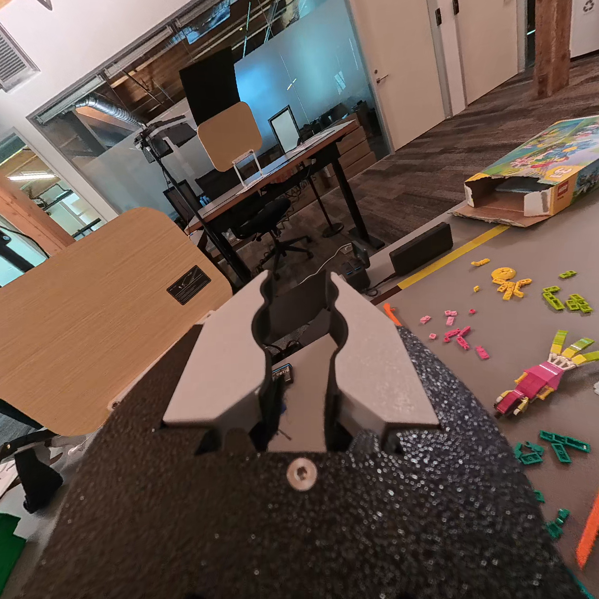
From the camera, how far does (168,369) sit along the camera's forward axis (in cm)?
7.6

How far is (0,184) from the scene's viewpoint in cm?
193.8

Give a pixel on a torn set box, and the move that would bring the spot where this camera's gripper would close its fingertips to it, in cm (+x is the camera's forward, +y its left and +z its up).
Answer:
(551, 175), offset (30.5, -45.8, 21.1)

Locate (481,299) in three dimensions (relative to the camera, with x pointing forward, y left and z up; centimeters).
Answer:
(41.0, -29.6, 0.0)

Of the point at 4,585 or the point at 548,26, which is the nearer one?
the point at 4,585

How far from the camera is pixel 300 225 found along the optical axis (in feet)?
11.237

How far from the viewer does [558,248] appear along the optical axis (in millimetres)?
410

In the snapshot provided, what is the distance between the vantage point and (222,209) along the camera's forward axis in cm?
149.5

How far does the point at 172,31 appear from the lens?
8.929ft

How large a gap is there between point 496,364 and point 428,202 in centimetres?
223.9

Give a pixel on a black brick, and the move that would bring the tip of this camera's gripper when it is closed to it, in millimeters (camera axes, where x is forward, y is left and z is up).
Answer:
(421, 248), offset (369, -253, 91)

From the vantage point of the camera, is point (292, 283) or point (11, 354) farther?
point (292, 283)

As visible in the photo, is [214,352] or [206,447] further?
[214,352]

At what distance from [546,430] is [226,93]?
5.400ft

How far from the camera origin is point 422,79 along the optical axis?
11.314 feet

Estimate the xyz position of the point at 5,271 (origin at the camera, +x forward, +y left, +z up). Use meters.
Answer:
(3.151, 3.686, 0.346)

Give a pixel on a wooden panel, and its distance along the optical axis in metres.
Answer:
[97, 308], 0.396 metres

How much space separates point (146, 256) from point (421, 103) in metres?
4.620

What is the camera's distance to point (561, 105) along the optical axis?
230.5 centimetres

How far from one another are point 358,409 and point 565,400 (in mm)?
346
